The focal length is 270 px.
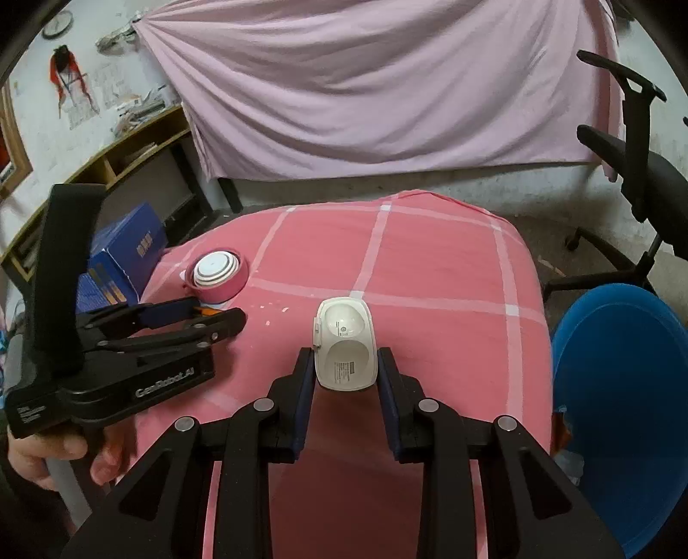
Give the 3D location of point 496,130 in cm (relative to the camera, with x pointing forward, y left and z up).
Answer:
(65.4, -51.3, 52.1)

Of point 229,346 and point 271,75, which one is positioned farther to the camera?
point 271,75

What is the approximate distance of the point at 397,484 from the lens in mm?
87

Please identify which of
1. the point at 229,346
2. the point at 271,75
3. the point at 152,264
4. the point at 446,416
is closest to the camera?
the point at 446,416

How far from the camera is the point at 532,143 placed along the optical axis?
2.060 ft

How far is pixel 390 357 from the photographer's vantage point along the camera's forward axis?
0.112 meters

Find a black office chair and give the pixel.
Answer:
(636, 171)

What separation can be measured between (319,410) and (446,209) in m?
0.200

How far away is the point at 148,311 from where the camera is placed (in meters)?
0.163

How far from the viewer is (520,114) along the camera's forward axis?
57.4 centimetres

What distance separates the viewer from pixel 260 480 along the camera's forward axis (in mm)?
50

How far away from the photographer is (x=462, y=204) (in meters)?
0.240

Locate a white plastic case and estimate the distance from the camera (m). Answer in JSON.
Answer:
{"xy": [344, 344], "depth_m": 0.120}

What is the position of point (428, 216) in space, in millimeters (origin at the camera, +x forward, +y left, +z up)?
(220, -77, 63)

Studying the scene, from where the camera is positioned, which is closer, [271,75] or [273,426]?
[273,426]

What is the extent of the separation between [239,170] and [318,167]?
15.56 inches

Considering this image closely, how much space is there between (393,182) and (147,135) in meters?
1.117

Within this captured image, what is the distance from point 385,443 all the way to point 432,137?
3.017ft

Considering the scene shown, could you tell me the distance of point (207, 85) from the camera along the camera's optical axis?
0.747m

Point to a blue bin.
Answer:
(623, 366)
